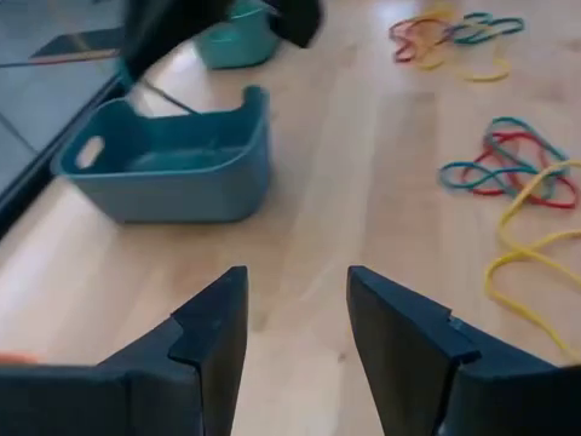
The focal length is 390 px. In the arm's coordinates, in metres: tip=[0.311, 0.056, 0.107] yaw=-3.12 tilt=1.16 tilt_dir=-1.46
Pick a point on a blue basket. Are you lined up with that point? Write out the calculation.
Blue basket: at (213, 171)
Going straight down, the gripper lands at: (333, 428)
Error right in the image ≈ -0.052 m
Error up in the image ≈ 0.131 m
Image right, in the arm's axes = (cos(yaw), sin(yaw)) = (cos(-3.12), sin(-3.12)) = (-1.000, -0.022)
Image up, in the arm's axes = (-sin(yaw), cos(yaw)) = (0.022, -1.000)
Move = error right × image right + error up × image up = -0.052 × (-1.000, -0.022) + 0.131 × (0.022, -1.000) = (0.055, -0.130) m
New position = tip + move = (0.311, 0.056) + (0.055, -0.130) = (0.366, -0.074) m
Distance to move = √(0.055² + (-0.130)²) = 0.141 m
Lined up (within 0.02 m)? 0.141 ≥ 0.02, so no
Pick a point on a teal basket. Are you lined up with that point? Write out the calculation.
Teal basket: at (237, 44)
Going straight down, the gripper lands at: (333, 428)
Error right in the image ≈ -0.053 m
Error up in the image ≈ 0.378 m
Image right, in the arm's axes = (cos(yaw), sin(yaw)) = (cos(-3.12), sin(-3.12)) = (-1.000, -0.022)
Image up, in the arm's axes = (-sin(yaw), cos(yaw)) = (0.022, -1.000)
Move = error right × image right + error up × image up = -0.053 × (-1.000, -0.022) + 0.378 × (0.022, -1.000) = (0.061, -0.377) m
New position = tip + move = (0.311, 0.056) + (0.061, -0.377) = (0.372, -0.321) m
Distance to move = √(0.061² + (-0.377)²) = 0.382 m
Lined up (within 0.02 m)? 0.382 ≥ 0.02, so no
